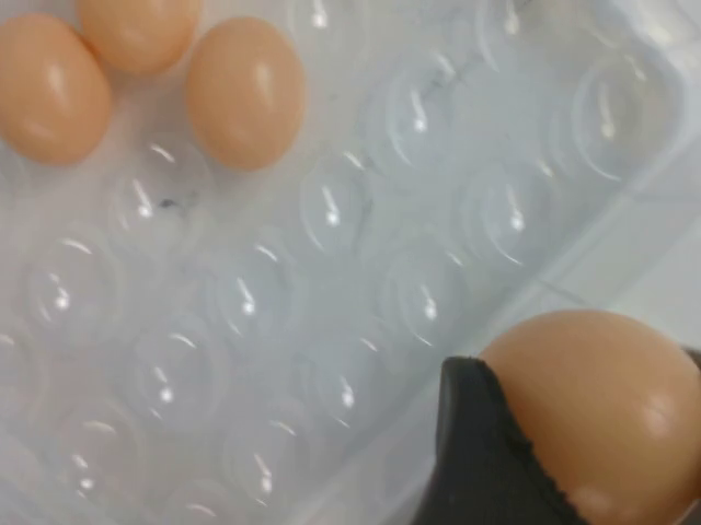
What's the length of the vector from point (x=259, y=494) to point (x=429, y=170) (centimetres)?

14.9 centimetres

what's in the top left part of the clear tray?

three eggs

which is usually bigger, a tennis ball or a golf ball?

a tennis ball

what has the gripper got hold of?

a brown egg

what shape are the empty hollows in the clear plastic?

they're round, like little cups.

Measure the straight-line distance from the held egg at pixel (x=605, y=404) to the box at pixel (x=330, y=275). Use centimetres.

16.7 centimetres

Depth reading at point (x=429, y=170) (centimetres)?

25.9 centimetres

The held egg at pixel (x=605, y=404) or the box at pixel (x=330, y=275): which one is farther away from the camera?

The box

